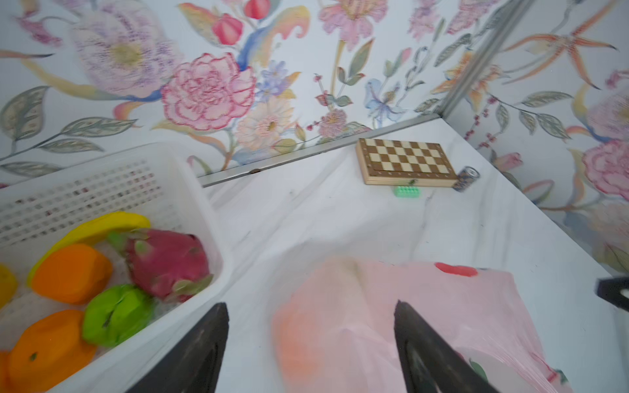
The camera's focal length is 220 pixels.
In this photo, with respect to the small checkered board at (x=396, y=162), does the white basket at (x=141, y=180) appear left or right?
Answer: Left
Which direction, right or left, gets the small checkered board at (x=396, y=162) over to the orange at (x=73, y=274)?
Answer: Left
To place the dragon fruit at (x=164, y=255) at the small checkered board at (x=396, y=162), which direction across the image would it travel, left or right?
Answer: Right
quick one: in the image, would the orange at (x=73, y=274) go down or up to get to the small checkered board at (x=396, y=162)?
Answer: Up
